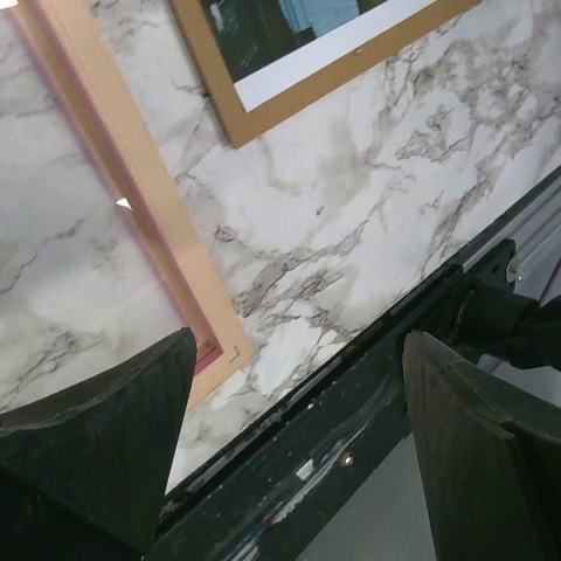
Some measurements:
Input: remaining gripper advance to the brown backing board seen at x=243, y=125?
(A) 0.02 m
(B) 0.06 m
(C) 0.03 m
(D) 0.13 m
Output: (D) 0.13 m
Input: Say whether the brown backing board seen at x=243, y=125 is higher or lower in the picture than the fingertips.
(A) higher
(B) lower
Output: (A) higher
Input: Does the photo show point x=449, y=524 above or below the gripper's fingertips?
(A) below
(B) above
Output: (A) below
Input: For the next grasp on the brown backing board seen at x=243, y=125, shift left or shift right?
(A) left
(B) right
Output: (A) left
